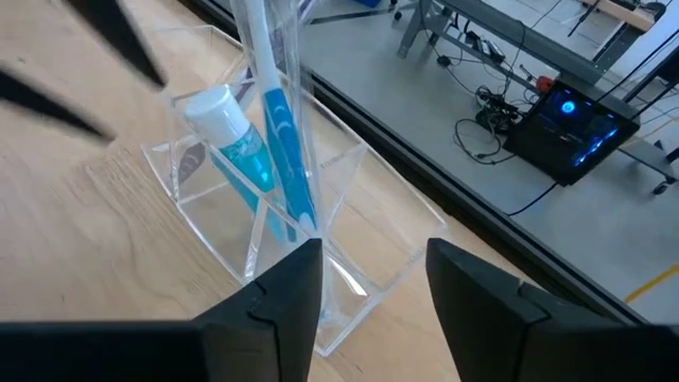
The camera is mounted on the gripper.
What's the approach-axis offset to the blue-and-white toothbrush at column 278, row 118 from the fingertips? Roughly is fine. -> 2 centimetres
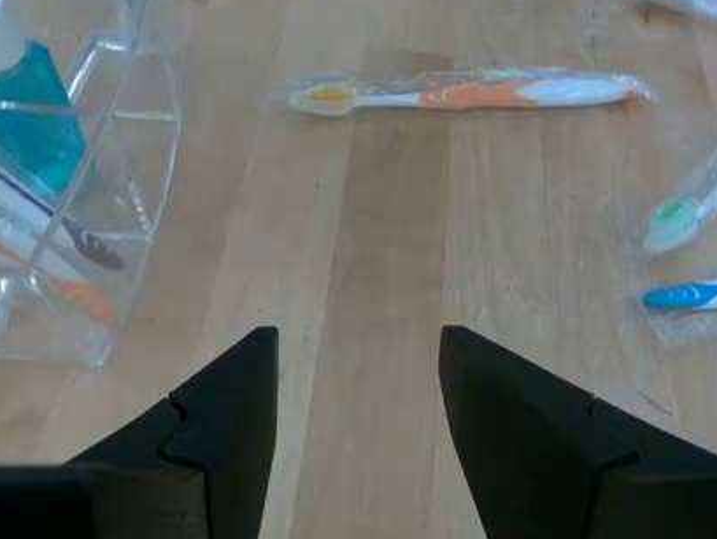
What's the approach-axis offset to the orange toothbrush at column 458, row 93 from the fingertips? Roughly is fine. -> 20 centimetres
